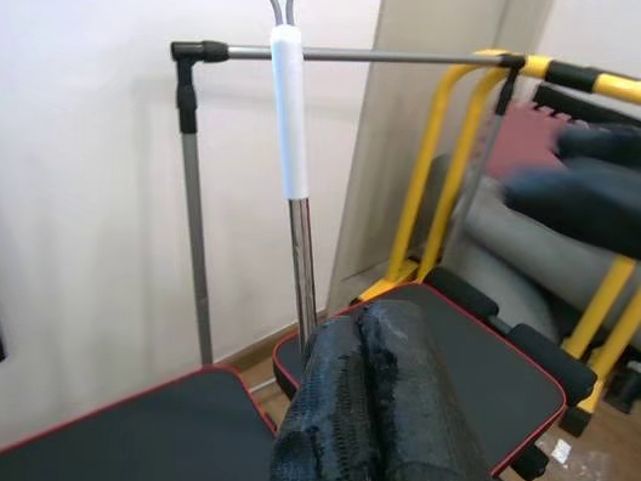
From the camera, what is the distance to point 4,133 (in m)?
0.570

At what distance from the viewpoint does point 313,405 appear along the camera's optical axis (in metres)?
0.070

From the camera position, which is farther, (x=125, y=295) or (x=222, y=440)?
(x=125, y=295)

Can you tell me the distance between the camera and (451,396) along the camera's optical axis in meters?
0.071

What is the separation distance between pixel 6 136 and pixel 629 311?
113.9cm

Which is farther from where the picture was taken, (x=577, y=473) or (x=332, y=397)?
(x=577, y=473)

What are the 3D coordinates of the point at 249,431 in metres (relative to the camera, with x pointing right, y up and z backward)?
(-0.075, -0.201, -0.516)

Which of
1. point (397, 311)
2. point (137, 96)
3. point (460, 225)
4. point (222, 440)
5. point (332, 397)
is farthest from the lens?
point (460, 225)

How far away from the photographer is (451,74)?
3.361 ft

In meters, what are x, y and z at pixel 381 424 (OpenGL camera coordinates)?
(0.008, -0.025, -0.066)

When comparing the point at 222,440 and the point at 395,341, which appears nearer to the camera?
the point at 395,341

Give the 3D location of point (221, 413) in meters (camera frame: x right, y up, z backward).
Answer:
(-0.107, -0.187, -0.532)

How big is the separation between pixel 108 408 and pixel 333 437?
53.5cm

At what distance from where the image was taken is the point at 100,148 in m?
0.660

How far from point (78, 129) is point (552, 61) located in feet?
2.663

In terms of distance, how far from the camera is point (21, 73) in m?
0.557

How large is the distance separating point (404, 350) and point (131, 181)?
2.313ft

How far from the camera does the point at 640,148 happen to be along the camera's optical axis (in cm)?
18.2

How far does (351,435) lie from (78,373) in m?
0.877

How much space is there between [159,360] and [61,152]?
17.58 inches

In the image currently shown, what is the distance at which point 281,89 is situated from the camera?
0.358m

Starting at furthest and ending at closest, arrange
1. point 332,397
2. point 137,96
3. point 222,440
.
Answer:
point 137,96
point 222,440
point 332,397

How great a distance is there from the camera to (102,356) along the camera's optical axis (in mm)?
834
